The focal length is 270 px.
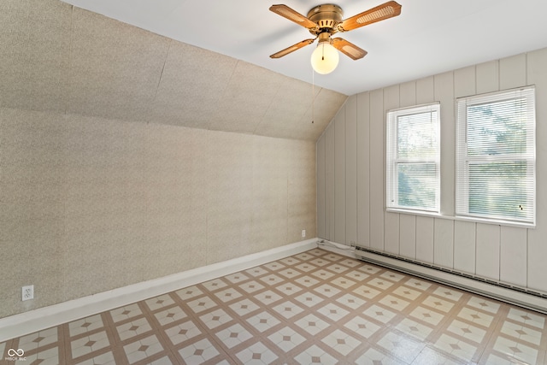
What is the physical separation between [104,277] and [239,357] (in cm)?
168

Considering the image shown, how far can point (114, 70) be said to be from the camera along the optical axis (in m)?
2.42

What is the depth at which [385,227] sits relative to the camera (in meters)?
3.88

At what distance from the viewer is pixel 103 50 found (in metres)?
2.25

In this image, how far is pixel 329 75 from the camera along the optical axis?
11.0 feet

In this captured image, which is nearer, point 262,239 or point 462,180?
point 462,180

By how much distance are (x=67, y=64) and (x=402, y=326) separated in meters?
3.68

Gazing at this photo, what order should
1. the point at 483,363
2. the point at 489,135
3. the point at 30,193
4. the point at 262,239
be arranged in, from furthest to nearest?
1. the point at 262,239
2. the point at 489,135
3. the point at 30,193
4. the point at 483,363

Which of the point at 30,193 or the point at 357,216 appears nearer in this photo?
the point at 30,193

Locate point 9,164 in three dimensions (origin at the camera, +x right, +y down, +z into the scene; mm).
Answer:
(-2236, -152, 2258)

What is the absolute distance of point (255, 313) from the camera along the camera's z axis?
2.63 meters

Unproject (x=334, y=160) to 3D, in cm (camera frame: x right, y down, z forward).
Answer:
(104, -38, 454)

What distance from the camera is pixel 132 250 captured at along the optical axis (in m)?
2.91

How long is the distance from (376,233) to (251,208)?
6.24 feet

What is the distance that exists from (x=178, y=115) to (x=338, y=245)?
320cm

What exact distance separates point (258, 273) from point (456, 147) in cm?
296

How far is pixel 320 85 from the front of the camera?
3770 millimetres

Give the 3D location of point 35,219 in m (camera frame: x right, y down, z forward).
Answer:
(-2.13, 0.33, 2.38)

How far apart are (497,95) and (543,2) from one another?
1.17m

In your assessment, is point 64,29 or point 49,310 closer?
point 64,29

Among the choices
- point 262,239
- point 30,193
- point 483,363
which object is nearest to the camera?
point 483,363

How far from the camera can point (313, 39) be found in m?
2.00

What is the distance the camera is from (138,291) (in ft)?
9.49
